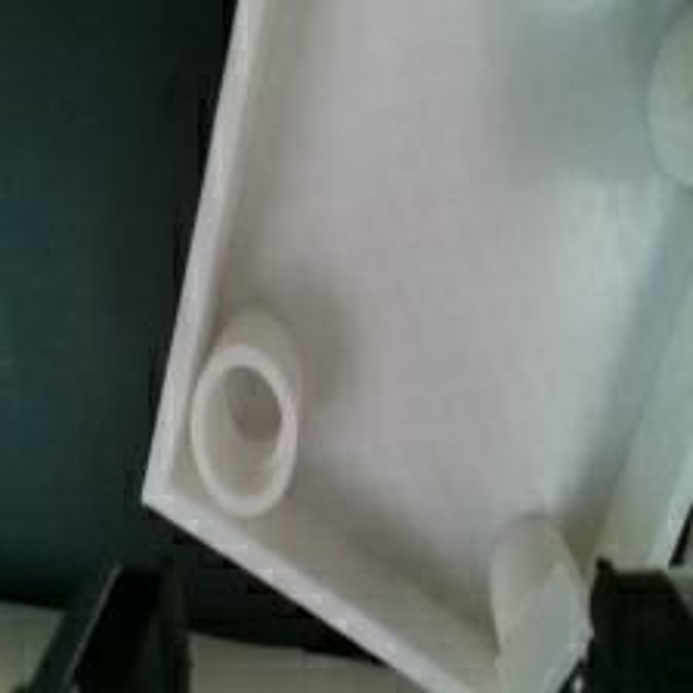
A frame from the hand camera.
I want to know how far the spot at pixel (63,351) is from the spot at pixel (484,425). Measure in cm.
16 centimeters.
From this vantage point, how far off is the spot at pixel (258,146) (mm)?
166 millimeters.
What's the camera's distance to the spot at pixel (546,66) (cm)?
16 centimeters.
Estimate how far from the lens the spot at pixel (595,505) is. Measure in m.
0.19 meters.
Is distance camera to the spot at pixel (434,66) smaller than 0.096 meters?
No.
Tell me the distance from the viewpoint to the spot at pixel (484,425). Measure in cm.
19 centimeters.
